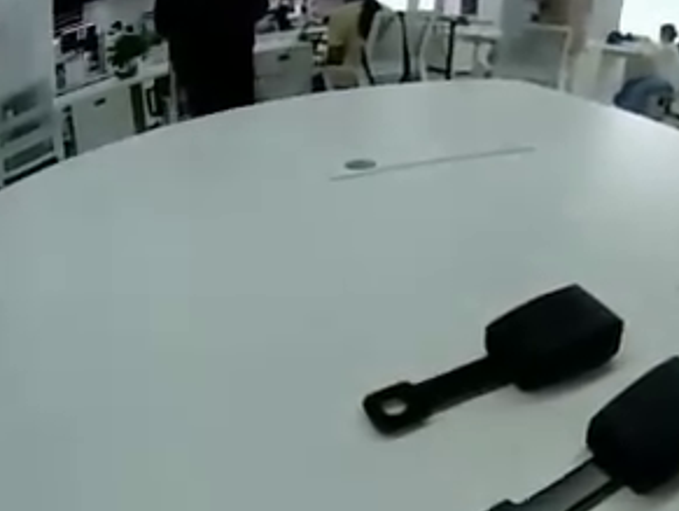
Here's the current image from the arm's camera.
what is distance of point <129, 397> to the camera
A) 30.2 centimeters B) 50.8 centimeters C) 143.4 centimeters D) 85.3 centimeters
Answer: A)
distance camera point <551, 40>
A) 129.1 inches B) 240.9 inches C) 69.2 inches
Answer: A)
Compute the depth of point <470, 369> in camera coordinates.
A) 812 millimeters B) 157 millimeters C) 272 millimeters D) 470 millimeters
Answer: C)
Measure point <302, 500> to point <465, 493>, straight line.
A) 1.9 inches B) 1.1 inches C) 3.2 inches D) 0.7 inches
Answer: C)
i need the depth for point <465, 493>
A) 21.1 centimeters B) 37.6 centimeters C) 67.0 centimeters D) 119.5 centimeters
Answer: A)
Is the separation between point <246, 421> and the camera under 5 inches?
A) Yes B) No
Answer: B)
